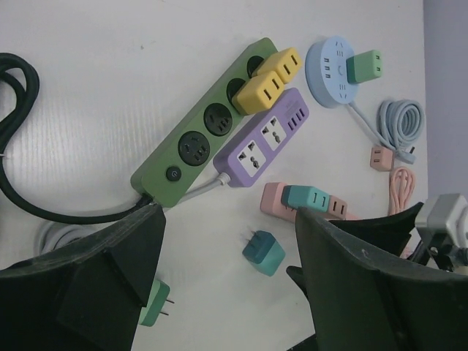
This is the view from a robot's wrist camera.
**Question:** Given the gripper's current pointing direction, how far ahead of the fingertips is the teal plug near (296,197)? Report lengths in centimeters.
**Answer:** 12.4 centimetres

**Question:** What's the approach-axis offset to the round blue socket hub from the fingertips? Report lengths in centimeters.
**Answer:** 30.2 centimetres

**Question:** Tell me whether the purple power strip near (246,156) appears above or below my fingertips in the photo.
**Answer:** above

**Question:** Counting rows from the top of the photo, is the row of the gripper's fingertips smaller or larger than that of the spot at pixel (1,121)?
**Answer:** larger

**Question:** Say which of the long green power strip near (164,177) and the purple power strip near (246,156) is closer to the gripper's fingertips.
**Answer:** the long green power strip

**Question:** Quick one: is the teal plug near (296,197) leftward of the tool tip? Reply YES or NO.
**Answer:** NO

